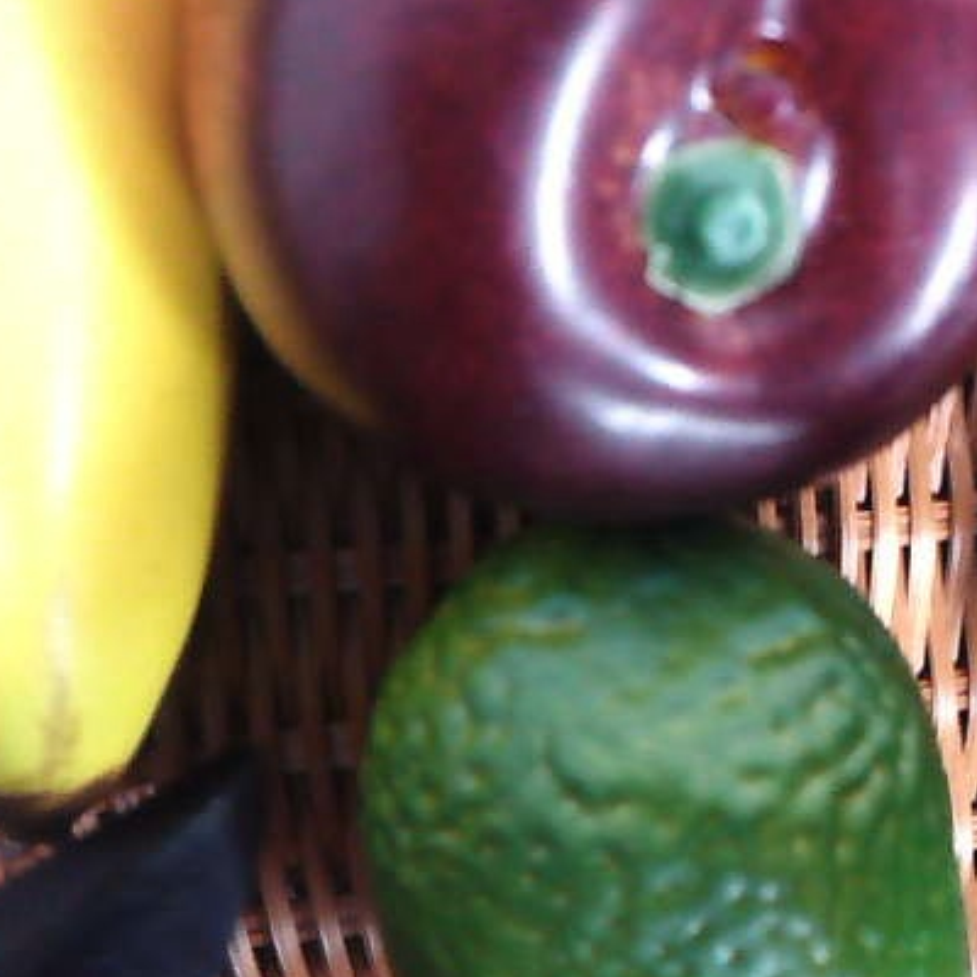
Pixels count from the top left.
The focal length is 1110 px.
1. Does nudging the yellow banana toward the right edge of the picture mean closing in on the dark maroon fruit at column 655, row 186 sideways?
(A) no
(B) yes
B
2. To keep a tool well away from the avocado, on which side of the yellow banana should it wait, left or right in the image?
(A) left
(B) right
A
3. If this photo were rotated 180 degrees, which side would the dark maroon fruit at column 655, row 186 be on, left or right?
(A) left
(B) right
A
4. If you read the image row by row starting at the top edge, which of the avocado or the dark maroon fruit at column 655, row 186 comes up first?
(A) the dark maroon fruit
(B) the avocado
A
